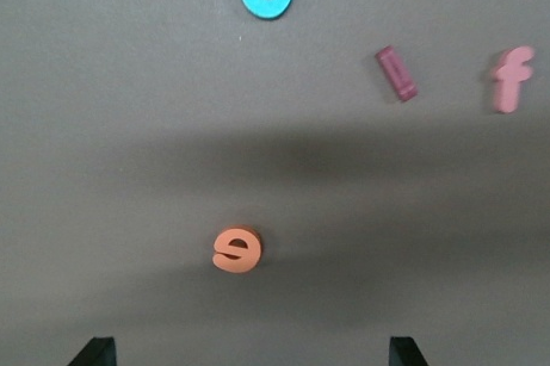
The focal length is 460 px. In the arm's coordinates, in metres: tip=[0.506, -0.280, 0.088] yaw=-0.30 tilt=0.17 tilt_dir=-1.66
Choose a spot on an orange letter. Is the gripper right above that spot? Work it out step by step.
Orange letter: at (233, 256)
Spot straight below the gripper: (257, 246)
Error right in the picture ≈ -0.014 m
Error up in the picture ≈ -0.006 m
Picture right, in the arm's axes = (cos(yaw), sin(yaw)) = (cos(-0.30), sin(-0.30)) = (0.955, -0.296)
Picture up, in the arm's axes = (-sin(yaw), cos(yaw)) = (0.296, 0.955)
Move = error right × picture right + error up × picture up = -0.014 × (0.955, -0.296) + (-0.006) × (0.296, 0.955) = (-0.015, -0.002) m
Target = tip + move = (0.506, -0.280) + (-0.015, -0.002) = (0.491, -0.282) m
Length of the move = √((-0.015)² + (-0.002)²) = 0.015 m
Lined up (within 0.02 m)? 0.015 < 0.02, so yes
